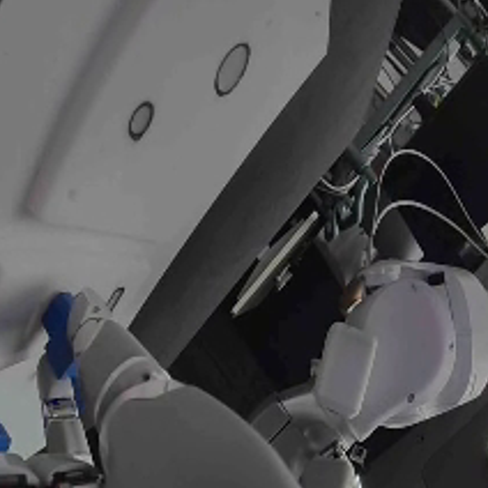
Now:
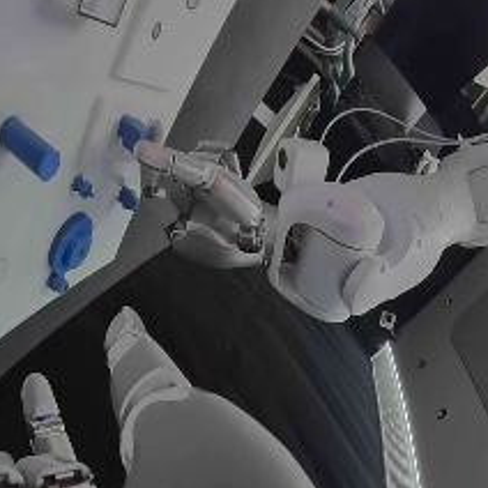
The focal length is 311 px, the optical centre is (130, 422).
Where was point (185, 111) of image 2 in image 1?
[174, 268]
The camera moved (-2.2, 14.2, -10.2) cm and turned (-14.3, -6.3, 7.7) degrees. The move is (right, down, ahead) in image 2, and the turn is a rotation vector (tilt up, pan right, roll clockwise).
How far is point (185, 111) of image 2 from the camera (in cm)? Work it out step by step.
Same point in image 1: (174, 268)
Lens distortion: too large to triangulate
Depth ~ 32.5 cm
